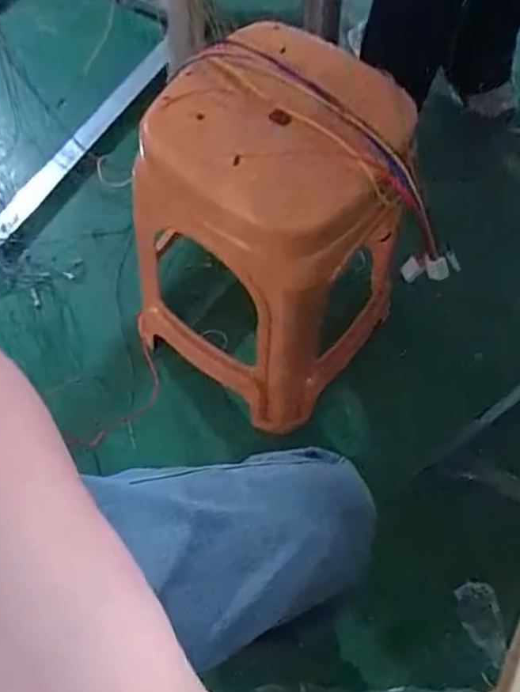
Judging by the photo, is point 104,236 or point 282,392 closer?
point 282,392

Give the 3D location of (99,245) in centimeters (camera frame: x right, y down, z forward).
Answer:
(-29.5, -18.3, 112.6)

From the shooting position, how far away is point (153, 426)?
1057mm

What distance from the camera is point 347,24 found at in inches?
56.47

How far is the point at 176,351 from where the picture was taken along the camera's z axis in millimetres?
995

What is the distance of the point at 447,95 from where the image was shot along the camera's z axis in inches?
50.40

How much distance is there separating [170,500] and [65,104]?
1.10 meters

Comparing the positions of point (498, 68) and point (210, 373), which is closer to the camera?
point (210, 373)

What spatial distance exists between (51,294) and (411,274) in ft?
2.13

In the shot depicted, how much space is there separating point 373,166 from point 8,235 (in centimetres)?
71.1

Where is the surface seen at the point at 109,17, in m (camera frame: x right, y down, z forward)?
(-0.297, -0.646, 1.238)

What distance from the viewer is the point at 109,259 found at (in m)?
1.12

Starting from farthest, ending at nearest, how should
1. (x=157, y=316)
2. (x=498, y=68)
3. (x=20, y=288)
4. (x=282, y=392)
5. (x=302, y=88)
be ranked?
1. (x=498, y=68)
2. (x=20, y=288)
3. (x=157, y=316)
4. (x=282, y=392)
5. (x=302, y=88)

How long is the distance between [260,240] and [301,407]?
0.33m

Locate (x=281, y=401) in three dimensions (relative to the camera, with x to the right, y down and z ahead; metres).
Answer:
(0.031, 0.084, 0.905)

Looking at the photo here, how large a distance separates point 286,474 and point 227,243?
313 millimetres

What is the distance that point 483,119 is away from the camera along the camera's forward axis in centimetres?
130.1

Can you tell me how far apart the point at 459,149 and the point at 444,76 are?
153mm

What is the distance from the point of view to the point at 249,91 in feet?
2.31

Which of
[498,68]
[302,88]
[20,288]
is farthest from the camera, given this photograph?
[498,68]

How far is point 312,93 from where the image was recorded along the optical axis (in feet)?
2.23

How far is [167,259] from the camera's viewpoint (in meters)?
1.03

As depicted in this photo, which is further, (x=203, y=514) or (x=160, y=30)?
(x=160, y=30)
